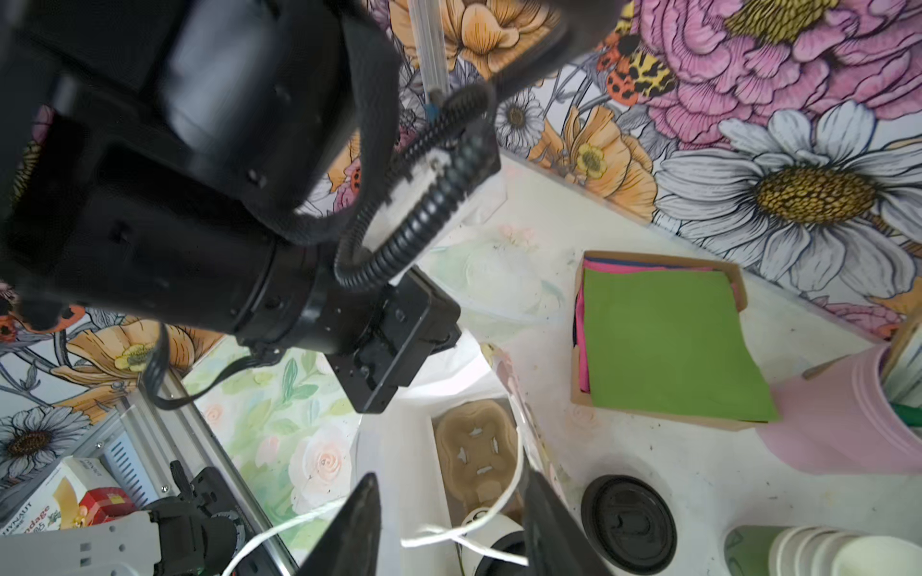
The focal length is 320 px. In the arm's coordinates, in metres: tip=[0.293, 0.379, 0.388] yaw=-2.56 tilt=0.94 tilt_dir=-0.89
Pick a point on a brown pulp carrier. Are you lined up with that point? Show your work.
Brown pulp carrier: pixel (474, 450)
Going straight down, the gripper lands at: (486, 481)
Offset right in the picture ~ -0.014 m
Offset up in the picture ~ 0.035 m
Picture right, in the arm's axes = (cos(yaw), sin(yaw)) = (cos(-2.56), sin(-2.56)) = (-0.836, -0.549)
Picture up, in the arm's axes = (-sin(yaw), cos(yaw)) = (0.549, -0.836)
Move = offset right * picture right + offset up * picture up = -0.014 * (-0.836, -0.549) + 0.035 * (0.549, -0.836) = (0.031, -0.022) m
New position = tip + move = (0.293, 0.379) + (0.031, -0.022) = (0.324, 0.357) m
Length of the move = sqrt(0.031**2 + (-0.022)**2) = 0.038 m
Lined up (within 0.02 m)? 0.038 >= 0.02, so no
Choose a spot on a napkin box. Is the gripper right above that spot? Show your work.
Napkin box: pixel (663, 339)
Going straight down, the gripper lands at: (486, 481)
Offset right in the picture ~ 0.247 m
Offset up in the picture ~ 0.157 m
Picture right, in the arm's axes = (cos(yaw), sin(yaw)) = (cos(-2.56), sin(-2.56)) = (-0.836, -0.549)
Picture up, in the arm's axes = (-sin(yaw), cos(yaw)) = (0.549, -0.836)
Move = offset right * picture right + offset up * picture up = 0.247 * (-0.836, -0.549) + 0.157 * (0.549, -0.836) = (-0.120, -0.267) m
New position = tip + move = (0.293, 0.379) + (-0.120, -0.267) = (0.173, 0.112) m
Length of the move = sqrt((-0.120)**2 + (-0.267)**2) = 0.293 m
Lined up (within 0.02 m)? 0.293 >= 0.02, so no
